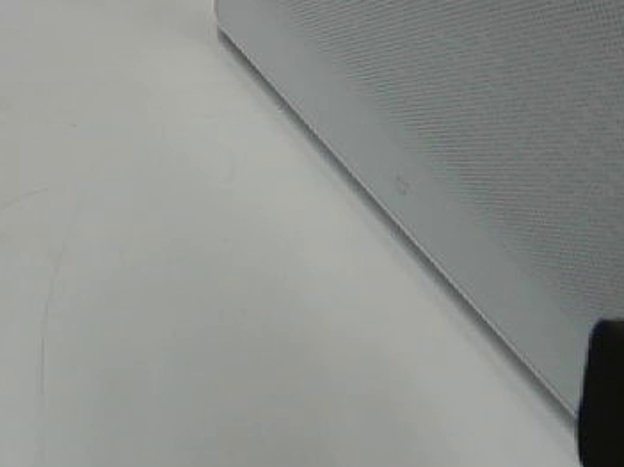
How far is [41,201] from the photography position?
45.2 centimetres

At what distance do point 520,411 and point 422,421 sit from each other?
0.151ft

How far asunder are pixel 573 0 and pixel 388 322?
0.180 meters

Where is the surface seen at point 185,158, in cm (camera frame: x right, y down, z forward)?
(-7.0, -4.2, 48.5)

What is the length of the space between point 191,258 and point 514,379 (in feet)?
0.542

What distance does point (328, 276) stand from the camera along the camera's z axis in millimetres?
445

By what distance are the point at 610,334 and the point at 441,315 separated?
0.322 m

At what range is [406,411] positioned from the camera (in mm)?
403

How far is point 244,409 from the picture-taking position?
1.286 ft

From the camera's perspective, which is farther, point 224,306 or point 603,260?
point 224,306

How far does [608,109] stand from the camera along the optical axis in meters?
0.318

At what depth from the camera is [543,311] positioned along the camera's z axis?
39.7 centimetres

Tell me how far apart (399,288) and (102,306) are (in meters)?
0.147

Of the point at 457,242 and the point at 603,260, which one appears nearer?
the point at 603,260

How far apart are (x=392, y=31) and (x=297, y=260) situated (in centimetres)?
12.4

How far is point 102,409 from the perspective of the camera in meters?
0.382

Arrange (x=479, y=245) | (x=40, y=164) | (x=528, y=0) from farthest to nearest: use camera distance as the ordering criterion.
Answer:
(x=40, y=164) > (x=479, y=245) > (x=528, y=0)

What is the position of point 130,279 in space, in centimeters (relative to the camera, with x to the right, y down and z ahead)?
(-8.9, 2.3, 42.8)

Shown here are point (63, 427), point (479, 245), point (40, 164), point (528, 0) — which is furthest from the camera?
point (40, 164)

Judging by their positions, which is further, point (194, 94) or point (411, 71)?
point (194, 94)

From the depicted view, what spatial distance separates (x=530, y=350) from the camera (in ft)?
1.372

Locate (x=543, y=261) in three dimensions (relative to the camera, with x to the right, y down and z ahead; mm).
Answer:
(97, 12, 382)

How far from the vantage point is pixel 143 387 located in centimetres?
39.2
